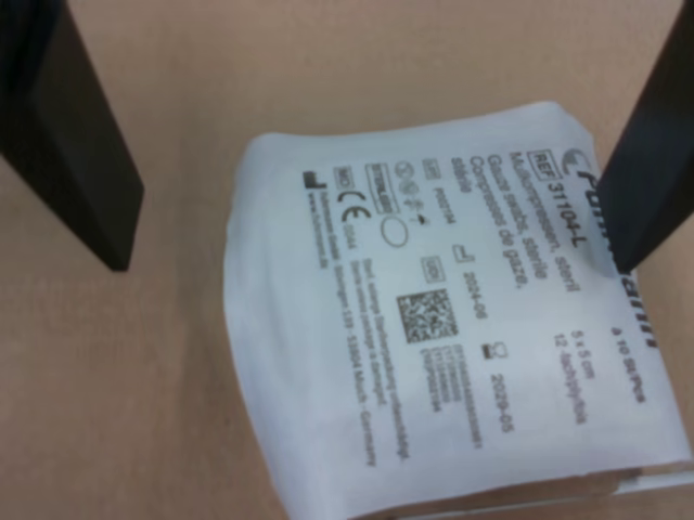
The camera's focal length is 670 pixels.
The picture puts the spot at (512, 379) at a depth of 11 cm.
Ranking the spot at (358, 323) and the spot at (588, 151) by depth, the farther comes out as the spot at (588, 151).
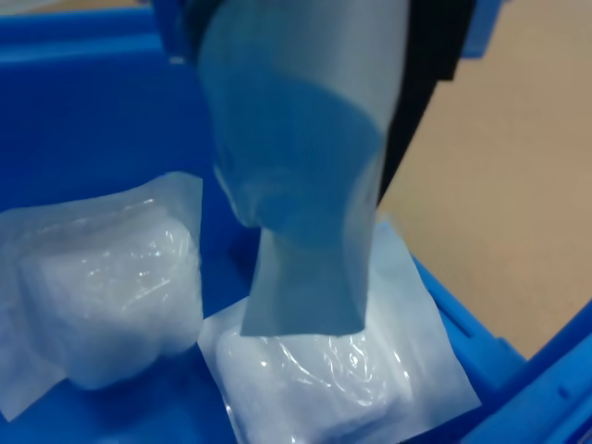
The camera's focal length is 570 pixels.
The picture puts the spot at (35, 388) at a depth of 20 cm.
